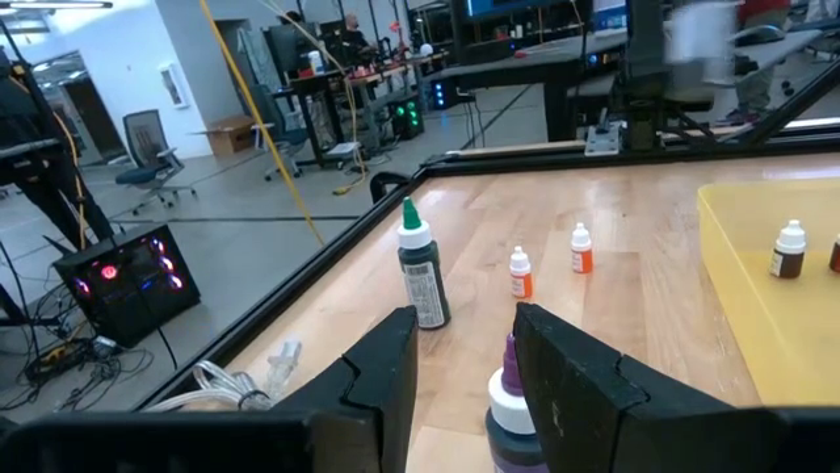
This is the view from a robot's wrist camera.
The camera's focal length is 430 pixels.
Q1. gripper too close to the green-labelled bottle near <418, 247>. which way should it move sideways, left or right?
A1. right

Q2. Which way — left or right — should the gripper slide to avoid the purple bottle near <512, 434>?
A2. left

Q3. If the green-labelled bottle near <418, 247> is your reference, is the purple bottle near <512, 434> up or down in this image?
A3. down

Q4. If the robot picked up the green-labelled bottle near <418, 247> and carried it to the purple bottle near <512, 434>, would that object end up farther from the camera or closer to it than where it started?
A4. closer

